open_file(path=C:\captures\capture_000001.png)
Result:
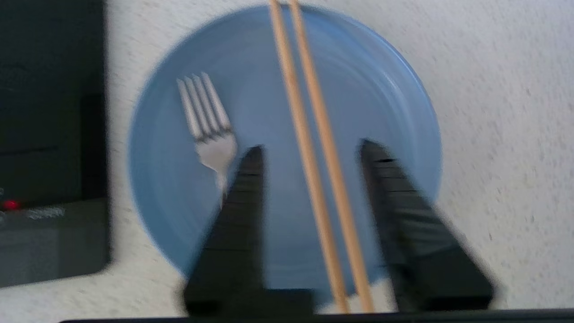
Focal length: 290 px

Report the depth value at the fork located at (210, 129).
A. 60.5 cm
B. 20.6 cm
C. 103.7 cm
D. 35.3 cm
B

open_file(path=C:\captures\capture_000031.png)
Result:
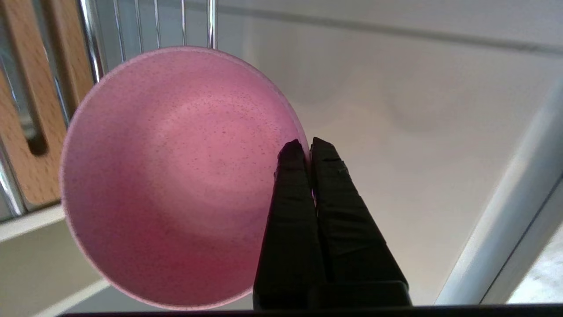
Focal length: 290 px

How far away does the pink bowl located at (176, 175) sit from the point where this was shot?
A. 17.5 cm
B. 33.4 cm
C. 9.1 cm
A

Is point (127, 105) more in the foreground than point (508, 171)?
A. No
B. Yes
B

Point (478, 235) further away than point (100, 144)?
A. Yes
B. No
A

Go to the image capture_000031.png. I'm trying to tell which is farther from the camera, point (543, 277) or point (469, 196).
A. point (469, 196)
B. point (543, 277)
A

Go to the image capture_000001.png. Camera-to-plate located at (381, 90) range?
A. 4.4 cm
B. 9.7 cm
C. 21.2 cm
C

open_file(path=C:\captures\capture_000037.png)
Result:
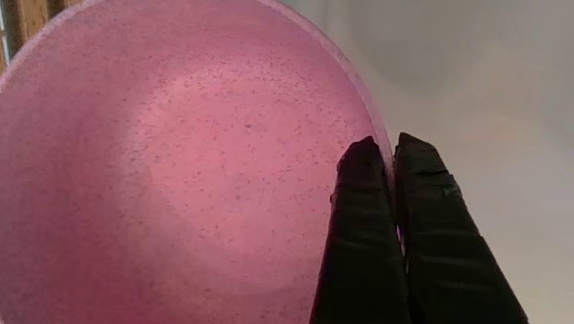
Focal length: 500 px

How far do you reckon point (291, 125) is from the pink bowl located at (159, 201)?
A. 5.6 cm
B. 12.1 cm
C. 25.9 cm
A

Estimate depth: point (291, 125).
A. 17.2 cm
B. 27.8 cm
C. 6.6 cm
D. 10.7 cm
A

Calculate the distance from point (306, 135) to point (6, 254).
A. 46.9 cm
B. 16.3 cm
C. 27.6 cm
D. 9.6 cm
D

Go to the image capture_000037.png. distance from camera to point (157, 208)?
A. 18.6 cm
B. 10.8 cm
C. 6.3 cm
A

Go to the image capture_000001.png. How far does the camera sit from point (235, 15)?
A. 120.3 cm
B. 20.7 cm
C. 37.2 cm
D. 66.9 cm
B

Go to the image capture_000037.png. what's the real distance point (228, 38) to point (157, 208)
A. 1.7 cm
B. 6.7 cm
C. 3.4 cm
B

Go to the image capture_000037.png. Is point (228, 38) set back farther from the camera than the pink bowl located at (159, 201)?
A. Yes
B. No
B

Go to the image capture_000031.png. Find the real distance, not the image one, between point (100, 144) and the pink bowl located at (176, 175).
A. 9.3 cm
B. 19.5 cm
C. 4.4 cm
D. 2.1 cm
C

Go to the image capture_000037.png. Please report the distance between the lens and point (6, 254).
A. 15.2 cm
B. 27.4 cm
A

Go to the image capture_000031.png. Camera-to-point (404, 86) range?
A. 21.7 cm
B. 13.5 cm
A

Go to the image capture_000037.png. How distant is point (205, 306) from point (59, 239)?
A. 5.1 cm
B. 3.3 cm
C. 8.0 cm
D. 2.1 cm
A

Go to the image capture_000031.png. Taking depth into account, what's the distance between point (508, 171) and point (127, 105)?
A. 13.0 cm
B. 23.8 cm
B

